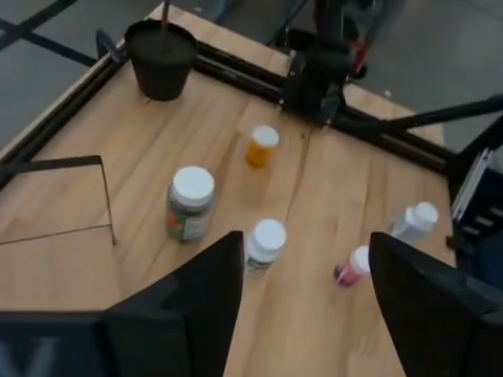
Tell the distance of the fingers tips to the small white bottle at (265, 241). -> 0.326m
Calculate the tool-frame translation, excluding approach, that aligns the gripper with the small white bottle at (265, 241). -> left: 0.031m, down: 0.152m
